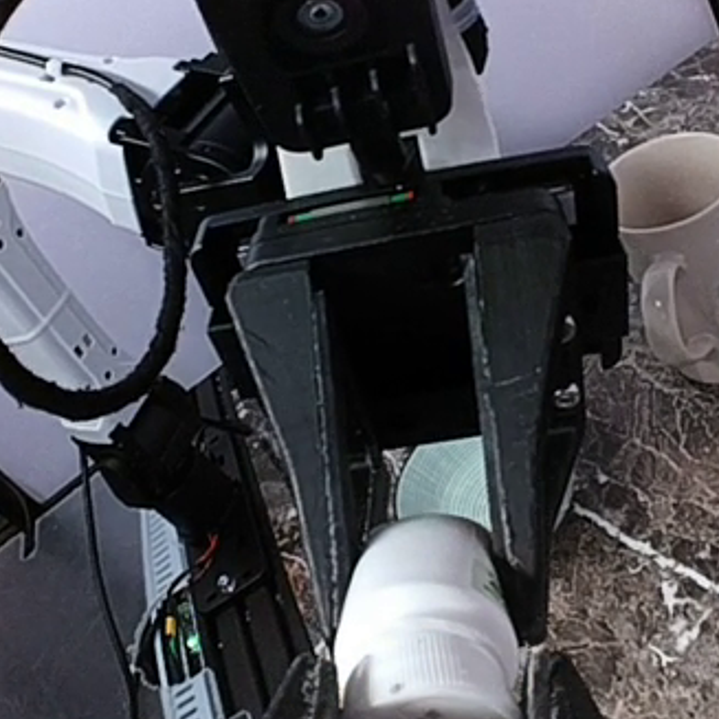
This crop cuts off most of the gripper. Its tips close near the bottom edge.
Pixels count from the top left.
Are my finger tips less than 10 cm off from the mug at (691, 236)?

No.

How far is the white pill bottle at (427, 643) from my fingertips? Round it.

About 1 cm.

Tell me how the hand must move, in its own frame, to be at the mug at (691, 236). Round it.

Right 13 cm / down 4 cm / forward 29 cm.

